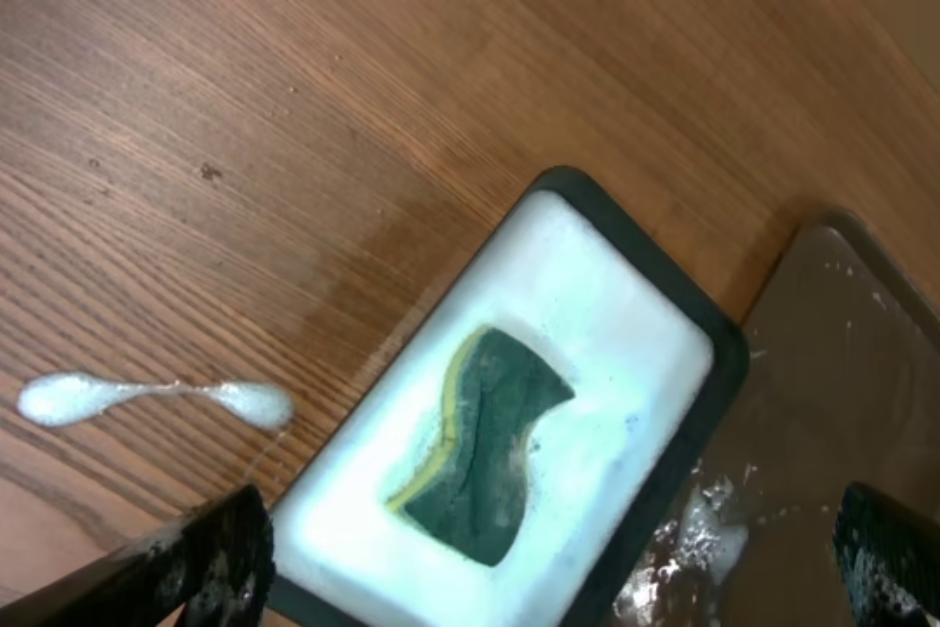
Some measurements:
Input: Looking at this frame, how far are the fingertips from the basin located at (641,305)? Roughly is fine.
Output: 29 centimeters
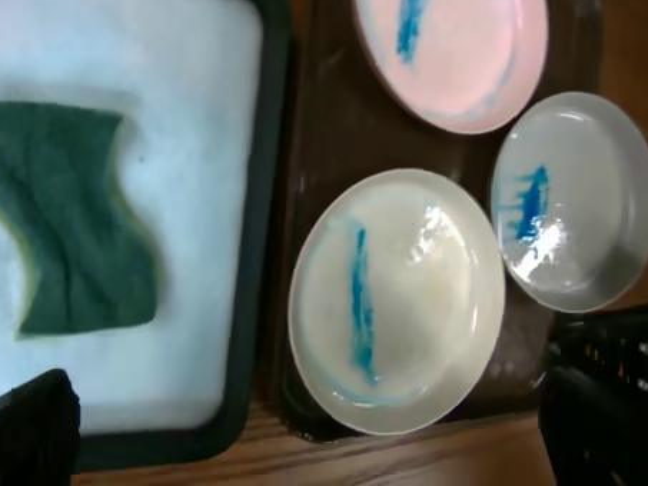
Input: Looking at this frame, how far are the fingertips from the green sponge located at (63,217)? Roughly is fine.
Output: 19 centimeters
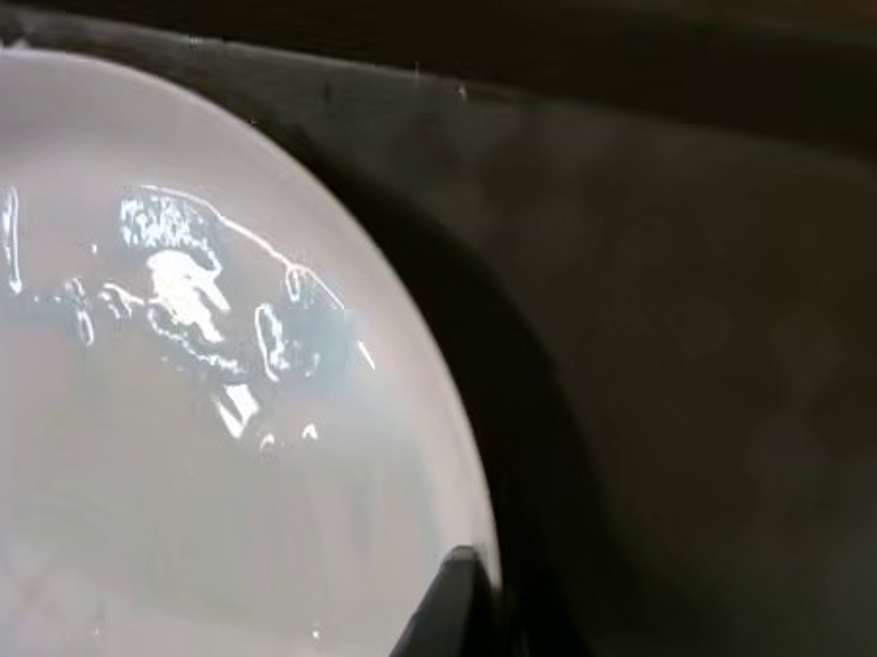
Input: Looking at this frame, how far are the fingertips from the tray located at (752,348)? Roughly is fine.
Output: 5 centimeters
